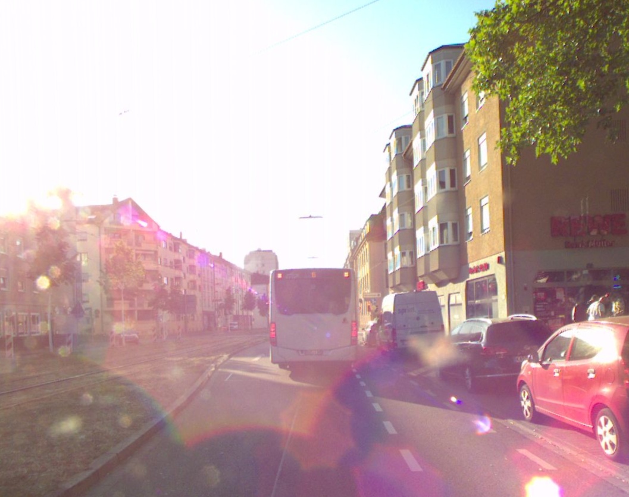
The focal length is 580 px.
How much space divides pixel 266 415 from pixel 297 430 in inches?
59.9

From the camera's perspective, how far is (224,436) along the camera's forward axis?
7.66m

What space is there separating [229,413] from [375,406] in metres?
2.62

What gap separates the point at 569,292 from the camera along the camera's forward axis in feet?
77.5

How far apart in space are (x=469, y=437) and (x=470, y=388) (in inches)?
164

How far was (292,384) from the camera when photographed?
46.1ft

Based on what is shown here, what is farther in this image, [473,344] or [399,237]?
[399,237]

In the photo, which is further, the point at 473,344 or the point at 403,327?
the point at 403,327

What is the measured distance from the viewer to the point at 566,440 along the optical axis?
22.9 feet

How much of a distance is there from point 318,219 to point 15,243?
24.7 metres

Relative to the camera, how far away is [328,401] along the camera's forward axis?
11.0 metres

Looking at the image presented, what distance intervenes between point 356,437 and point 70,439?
12.0 ft

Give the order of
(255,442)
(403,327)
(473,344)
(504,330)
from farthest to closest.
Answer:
(403,327) → (504,330) → (473,344) → (255,442)

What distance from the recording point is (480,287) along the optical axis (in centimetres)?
2963

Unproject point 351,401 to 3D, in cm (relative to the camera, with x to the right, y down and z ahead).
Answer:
(72, 295, 1100)

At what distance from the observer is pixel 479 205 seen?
2701cm

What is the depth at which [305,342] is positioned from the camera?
52.7 ft

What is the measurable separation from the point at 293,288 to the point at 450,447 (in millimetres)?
9925

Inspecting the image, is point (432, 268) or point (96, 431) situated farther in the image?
point (432, 268)

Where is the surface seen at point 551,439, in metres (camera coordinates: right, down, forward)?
(2.96, 2.37, 7.10)

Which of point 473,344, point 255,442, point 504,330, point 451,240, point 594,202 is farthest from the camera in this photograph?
point 451,240

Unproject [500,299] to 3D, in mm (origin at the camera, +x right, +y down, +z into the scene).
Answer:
(7716, 2131, 24159)

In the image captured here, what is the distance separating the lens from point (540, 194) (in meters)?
24.0
